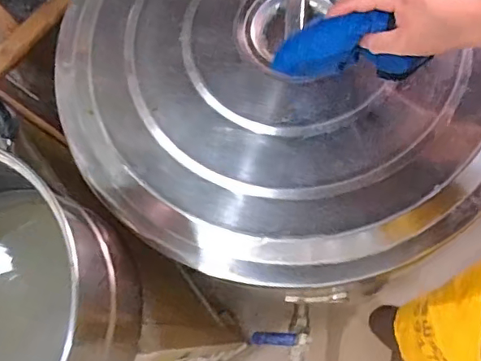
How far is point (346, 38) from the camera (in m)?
0.488
